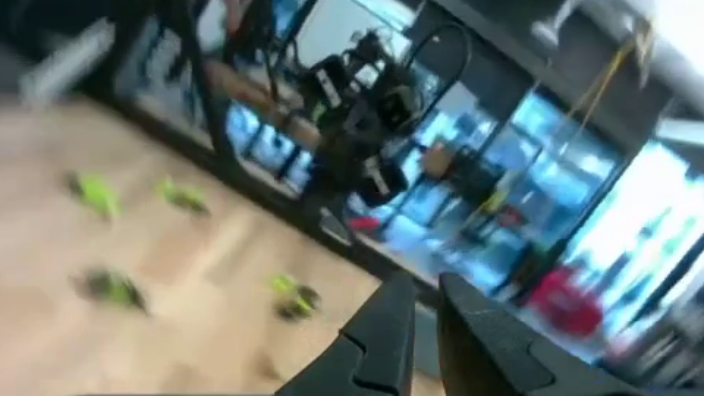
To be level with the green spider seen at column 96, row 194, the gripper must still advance 33.3 centimeters.
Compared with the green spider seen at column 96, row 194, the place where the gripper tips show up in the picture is lower.
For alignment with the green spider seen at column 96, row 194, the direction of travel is left.
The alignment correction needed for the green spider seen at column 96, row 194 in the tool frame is 29.0 centimeters to the left and 8.3 centimeters down.
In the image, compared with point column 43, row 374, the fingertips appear higher.
